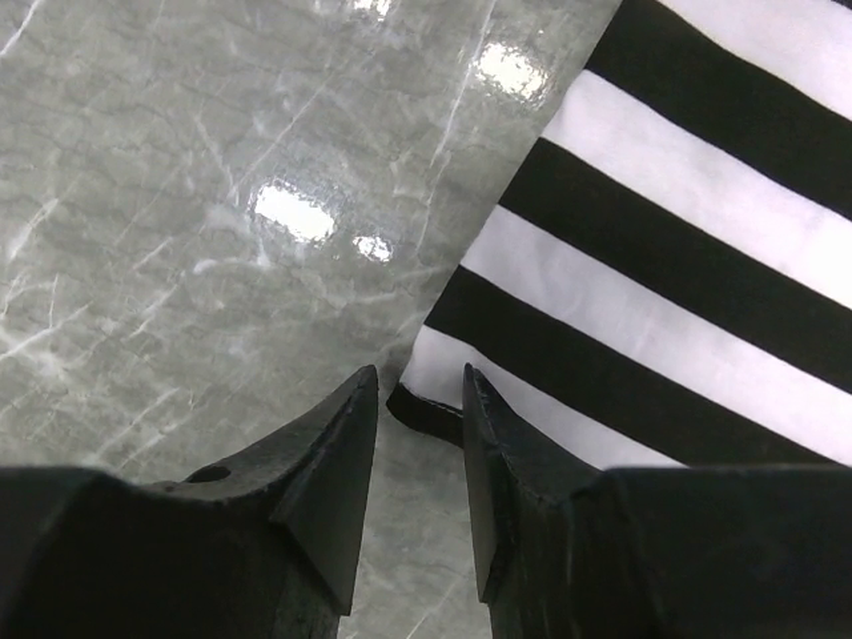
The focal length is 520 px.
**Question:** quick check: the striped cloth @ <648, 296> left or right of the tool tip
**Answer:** Right

